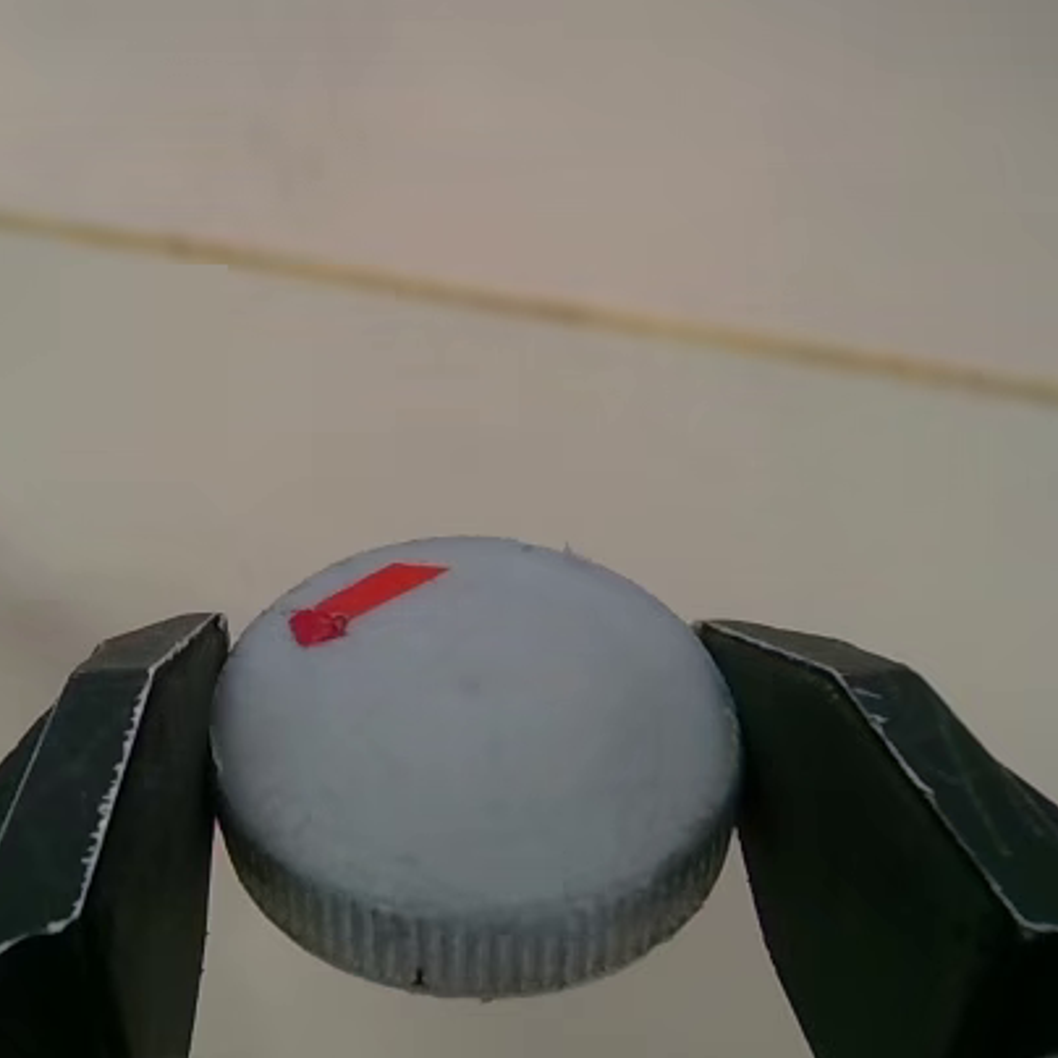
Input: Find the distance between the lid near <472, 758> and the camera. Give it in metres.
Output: 0.083 m
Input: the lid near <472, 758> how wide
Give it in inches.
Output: 1.7 in
